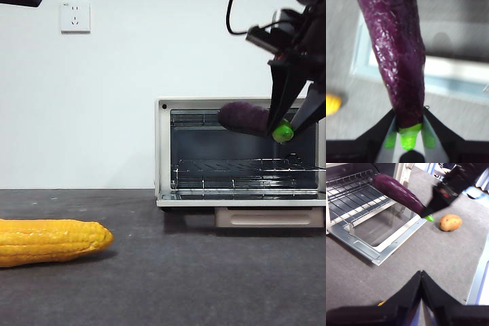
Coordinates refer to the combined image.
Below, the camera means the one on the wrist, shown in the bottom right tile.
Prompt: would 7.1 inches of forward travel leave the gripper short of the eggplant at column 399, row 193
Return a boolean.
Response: true

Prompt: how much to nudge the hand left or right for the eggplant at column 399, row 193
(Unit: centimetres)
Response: left: 4.9 centimetres

